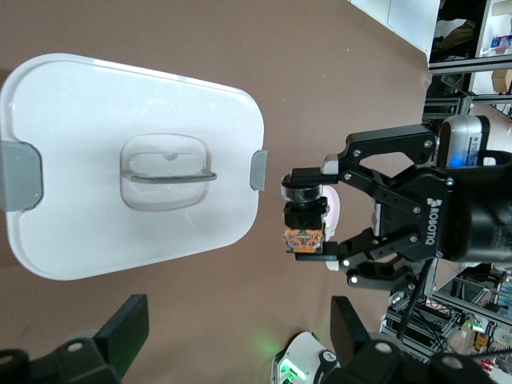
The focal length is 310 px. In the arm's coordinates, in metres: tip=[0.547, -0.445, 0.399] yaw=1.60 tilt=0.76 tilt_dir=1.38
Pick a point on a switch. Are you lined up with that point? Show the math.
Switch: pixel (303, 238)
Where the gripper would land if lowered straight down: (97, 215)
Error right in the picture ≈ 0.118 m
Error up in the picture ≈ -0.006 m
Picture right, in the arm's axes = (cos(yaw), sin(yaw)) = (cos(1.60), sin(1.60)) = (-0.029, 1.000)
Picture up, in the arm's axes = (-sin(yaw), cos(yaw)) = (-1.000, -0.029)
Move = error right · picture right + error up · picture up = 0.118 · (-0.029, 1.000) + (-0.006) · (-1.000, -0.029) = (0.003, 0.118) m
New position = tip + move = (0.547, -0.445) + (0.003, 0.118) = (0.550, -0.327) m
Distance to move = √(0.003² + 0.118²) = 0.118 m
Lined up (within 0.02 m)? 0.118 ≥ 0.02, so no
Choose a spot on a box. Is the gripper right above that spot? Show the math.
Box: pixel (129, 89)
Where the gripper would land if lowered straight down: (97, 215)
Error right in the picture ≈ 0.048 m
Error up in the picture ≈ 0.135 m
Picture right, in the arm's axes = (cos(yaw), sin(yaw)) = (cos(1.60), sin(1.60)) = (-0.029, 1.000)
Picture up, in the arm's axes = (-sin(yaw), cos(yaw)) = (-1.000, -0.029)
Move = error right · picture right + error up · picture up = 0.048 · (-0.029, 1.000) + 0.135 · (-1.000, -0.029) = (-0.136, 0.044) m
New position = tip + move = (0.547, -0.445) + (-0.136, 0.044) = (0.411, -0.401) m
Distance to move = √((-0.136)² + 0.044²) = 0.143 m
Lined up (within 0.02 m)? 0.143 ≥ 0.02, so no
